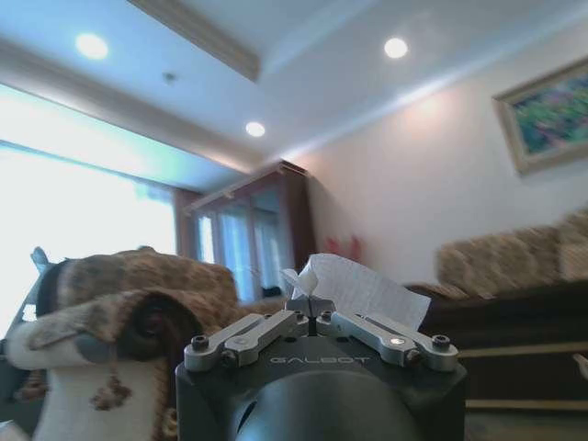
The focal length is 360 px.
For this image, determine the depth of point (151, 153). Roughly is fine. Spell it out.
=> three hundred sixty-one centimetres
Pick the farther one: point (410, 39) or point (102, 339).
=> point (410, 39)
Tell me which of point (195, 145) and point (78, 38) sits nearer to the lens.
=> point (78, 38)
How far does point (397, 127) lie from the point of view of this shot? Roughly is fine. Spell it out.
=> three hundred thirty-one centimetres
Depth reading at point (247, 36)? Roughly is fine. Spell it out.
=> two hundred seventy-eight centimetres
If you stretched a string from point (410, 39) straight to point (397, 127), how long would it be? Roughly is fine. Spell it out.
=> seventy-six centimetres
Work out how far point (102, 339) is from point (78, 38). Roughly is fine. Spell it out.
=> two hundred forty centimetres
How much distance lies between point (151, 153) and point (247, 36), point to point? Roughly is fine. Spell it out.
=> one hundred fifty-five centimetres
